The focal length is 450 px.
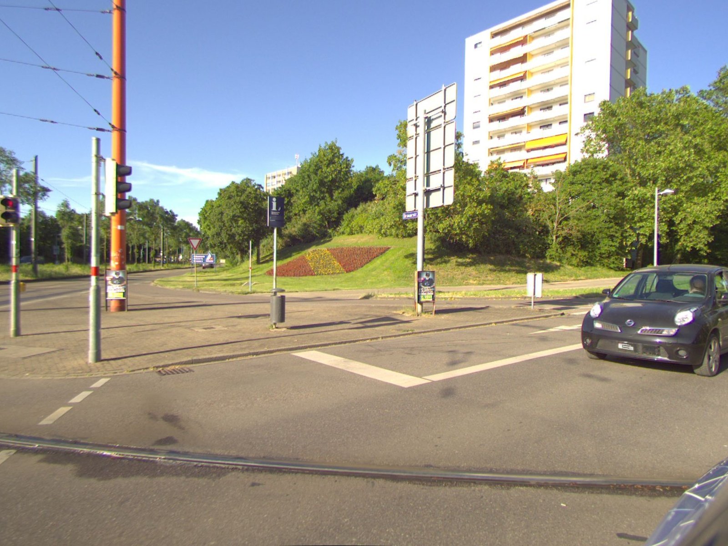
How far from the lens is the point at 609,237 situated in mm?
43099

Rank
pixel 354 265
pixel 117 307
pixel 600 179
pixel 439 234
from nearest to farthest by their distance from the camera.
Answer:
pixel 117 307, pixel 354 265, pixel 439 234, pixel 600 179

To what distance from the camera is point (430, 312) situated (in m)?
13.3

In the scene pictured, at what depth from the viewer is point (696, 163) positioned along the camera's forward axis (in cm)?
4868

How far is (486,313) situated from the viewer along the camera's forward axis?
527 inches

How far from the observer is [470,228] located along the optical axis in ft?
101

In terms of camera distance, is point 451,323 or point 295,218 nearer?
point 451,323

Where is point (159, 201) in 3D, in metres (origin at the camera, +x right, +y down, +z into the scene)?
(-30.48, -10.21, 65.26)

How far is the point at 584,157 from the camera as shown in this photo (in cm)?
4924

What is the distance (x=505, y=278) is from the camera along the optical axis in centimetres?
3283

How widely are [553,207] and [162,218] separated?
51.2m

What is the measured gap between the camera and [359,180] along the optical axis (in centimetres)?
5453

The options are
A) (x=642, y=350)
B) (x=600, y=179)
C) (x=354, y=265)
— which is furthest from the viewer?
(x=600, y=179)

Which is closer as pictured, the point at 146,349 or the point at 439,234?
the point at 146,349

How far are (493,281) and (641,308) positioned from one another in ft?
81.9

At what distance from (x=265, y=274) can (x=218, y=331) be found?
90.1 ft

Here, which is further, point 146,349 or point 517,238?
point 517,238

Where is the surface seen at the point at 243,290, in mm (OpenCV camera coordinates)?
(-6344, 888, 23434)

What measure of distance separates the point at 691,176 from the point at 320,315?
47.2 metres

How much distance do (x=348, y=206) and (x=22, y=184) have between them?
31752 millimetres

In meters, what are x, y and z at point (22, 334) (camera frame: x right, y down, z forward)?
(-7.45, 1.29, 9.43)

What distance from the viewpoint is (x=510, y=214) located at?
41934 millimetres

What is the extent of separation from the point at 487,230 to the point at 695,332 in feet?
88.6
